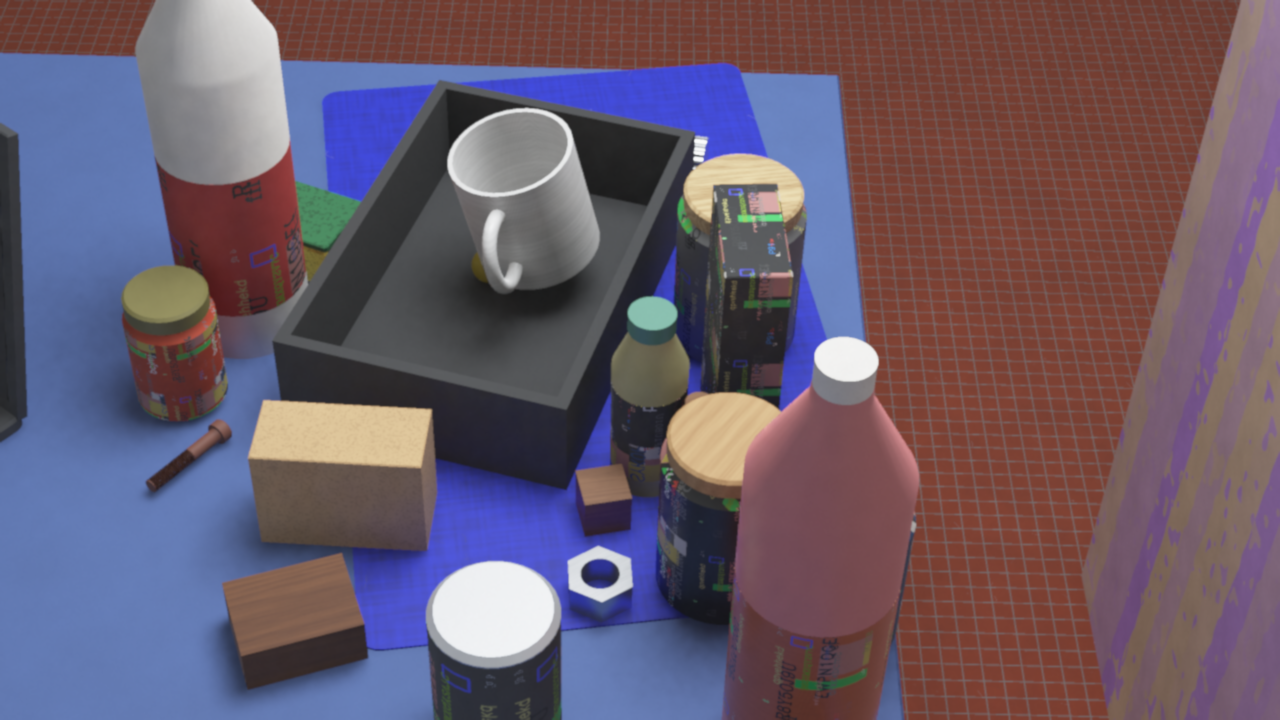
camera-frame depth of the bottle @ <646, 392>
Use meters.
The picture puts the bottle @ <646, 392> at a depth of 1.22 meters.
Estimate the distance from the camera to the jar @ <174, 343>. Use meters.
From the lens, the jar @ <174, 343> is about 1.27 meters away.
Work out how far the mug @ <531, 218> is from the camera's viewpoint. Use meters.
From the look of it, the mug @ <531, 218> is 1.33 meters from the camera.
